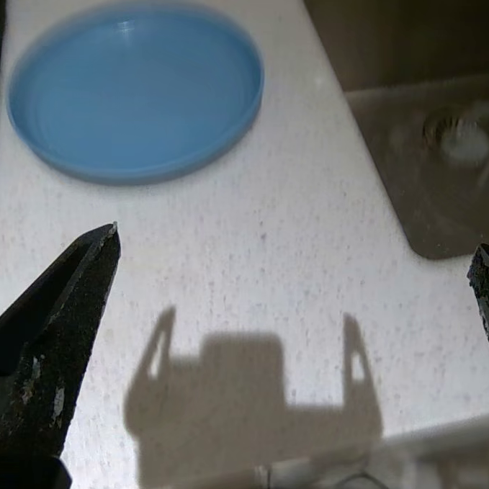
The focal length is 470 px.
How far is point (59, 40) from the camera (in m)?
0.407
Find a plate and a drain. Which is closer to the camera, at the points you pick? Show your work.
Plate: pixel (136, 85), depth: about 39.6 cm
Drain: pixel (456, 137), depth: about 68.8 cm
Comparison: 39.6 < 68.8
Closer to the camera: plate
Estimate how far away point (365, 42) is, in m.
0.643
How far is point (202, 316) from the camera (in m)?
0.296
